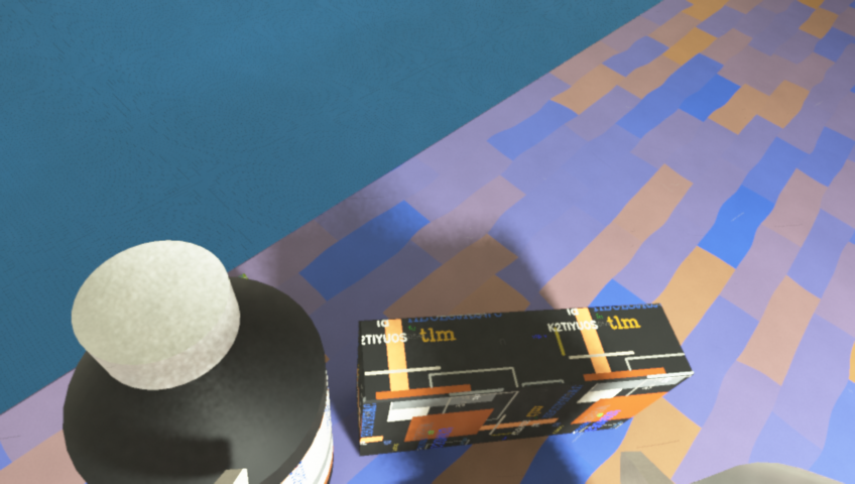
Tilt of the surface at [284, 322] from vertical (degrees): 36°
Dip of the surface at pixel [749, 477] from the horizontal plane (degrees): 63°
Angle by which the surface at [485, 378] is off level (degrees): 0°
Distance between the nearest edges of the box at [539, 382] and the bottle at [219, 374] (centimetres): 1.1 cm
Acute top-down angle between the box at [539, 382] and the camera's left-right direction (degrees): 8°
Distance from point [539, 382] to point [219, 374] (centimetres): 11.4 cm
